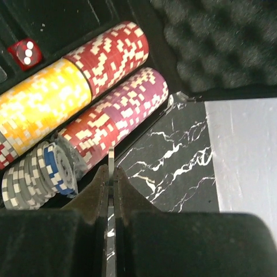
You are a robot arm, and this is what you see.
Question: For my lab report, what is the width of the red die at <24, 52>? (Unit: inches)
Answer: 0.7 inches.

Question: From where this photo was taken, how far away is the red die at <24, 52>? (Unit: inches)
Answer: 6.1 inches.

